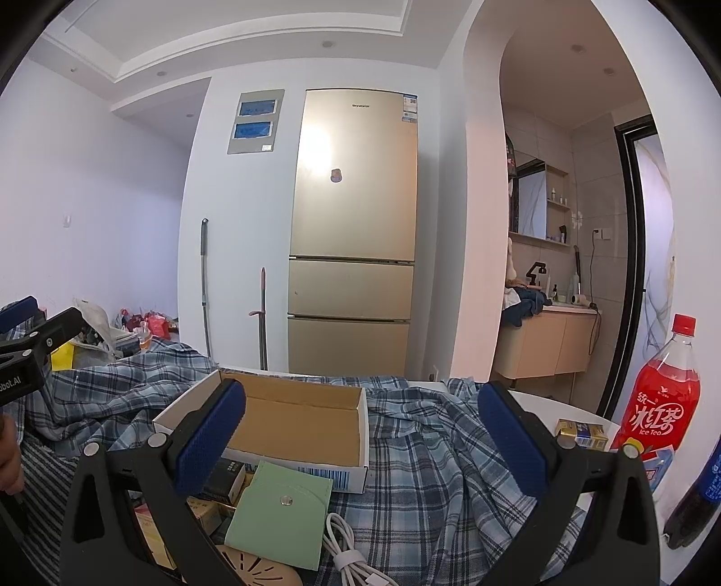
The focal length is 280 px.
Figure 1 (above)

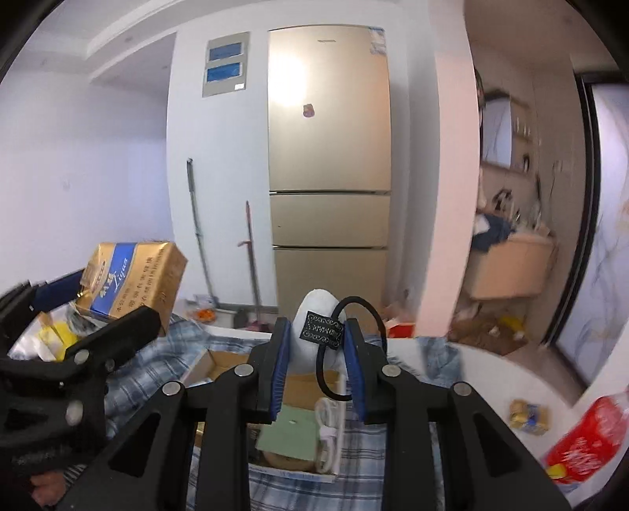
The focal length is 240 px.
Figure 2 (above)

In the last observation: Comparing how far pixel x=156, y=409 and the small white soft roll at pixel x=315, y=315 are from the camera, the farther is the small white soft roll at pixel x=315, y=315.
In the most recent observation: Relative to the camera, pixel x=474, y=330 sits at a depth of 1.497 metres.
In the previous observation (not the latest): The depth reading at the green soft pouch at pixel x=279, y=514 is 0.162 metres.
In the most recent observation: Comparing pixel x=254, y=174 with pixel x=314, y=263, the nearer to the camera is pixel x=314, y=263.
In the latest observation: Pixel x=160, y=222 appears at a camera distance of 2.902 metres.
